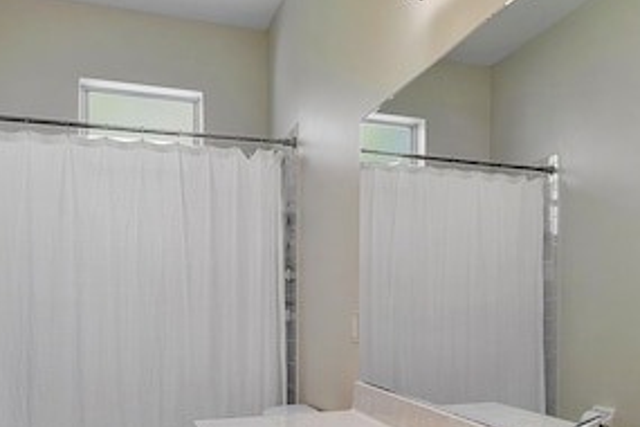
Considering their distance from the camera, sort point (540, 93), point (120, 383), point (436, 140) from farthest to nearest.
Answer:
1. point (120, 383)
2. point (436, 140)
3. point (540, 93)

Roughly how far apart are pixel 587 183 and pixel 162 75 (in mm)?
2968

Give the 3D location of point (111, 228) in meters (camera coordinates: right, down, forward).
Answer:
(-0.88, 0.08, 2.95)

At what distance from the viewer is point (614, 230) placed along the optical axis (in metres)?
1.13

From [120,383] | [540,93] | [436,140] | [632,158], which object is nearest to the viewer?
[632,158]

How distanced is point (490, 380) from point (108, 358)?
1.93m

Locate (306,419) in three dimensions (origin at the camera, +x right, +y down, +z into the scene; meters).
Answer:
(-0.04, 0.67, 2.06)

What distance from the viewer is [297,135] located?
10.4 feet

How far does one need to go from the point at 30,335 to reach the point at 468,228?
79.5 inches

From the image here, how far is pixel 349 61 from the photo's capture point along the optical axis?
252 cm

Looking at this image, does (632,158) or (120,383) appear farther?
(120,383)

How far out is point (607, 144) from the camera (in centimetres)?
117

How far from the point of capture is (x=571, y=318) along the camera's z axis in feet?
4.01

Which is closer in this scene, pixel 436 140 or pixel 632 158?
pixel 632 158

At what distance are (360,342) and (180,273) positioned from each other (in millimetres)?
1135

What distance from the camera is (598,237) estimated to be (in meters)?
1.17

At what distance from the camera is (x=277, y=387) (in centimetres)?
299

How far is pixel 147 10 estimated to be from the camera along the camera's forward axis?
148 inches

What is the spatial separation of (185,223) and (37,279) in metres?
0.64

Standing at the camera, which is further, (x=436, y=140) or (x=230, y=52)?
(x=230, y=52)

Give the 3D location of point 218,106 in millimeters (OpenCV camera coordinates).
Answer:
(-535, -566, 3829)

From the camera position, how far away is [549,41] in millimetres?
1343

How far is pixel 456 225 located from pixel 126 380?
6.01 ft
